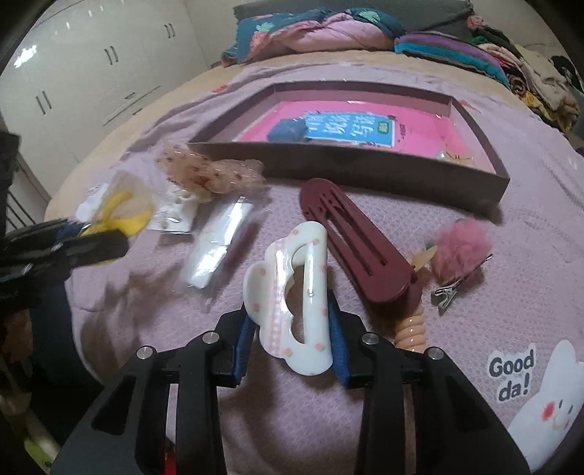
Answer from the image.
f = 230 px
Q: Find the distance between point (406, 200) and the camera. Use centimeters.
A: 15.2 centimeters
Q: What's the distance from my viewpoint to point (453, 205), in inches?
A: 5.6 inches
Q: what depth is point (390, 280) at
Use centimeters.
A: 9.6 centimeters
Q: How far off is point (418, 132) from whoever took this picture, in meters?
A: 0.215 meters
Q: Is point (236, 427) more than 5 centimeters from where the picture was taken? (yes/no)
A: yes
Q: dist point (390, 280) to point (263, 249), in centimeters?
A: 8.7 centimeters
